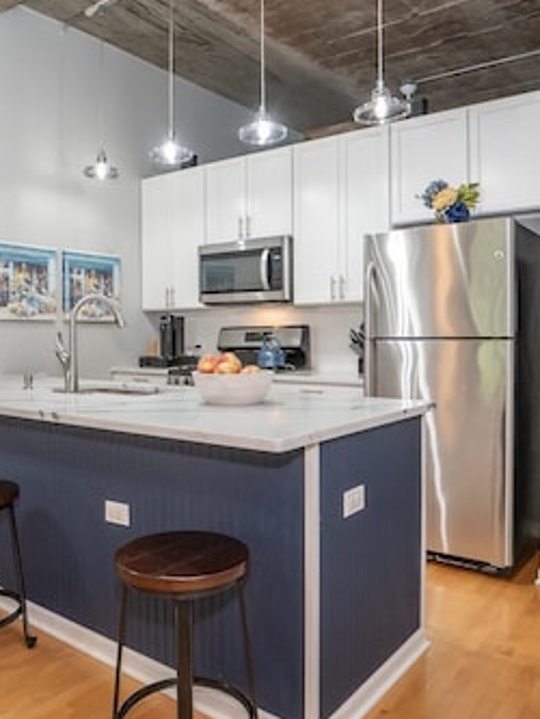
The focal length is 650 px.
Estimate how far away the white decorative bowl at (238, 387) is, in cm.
233.8
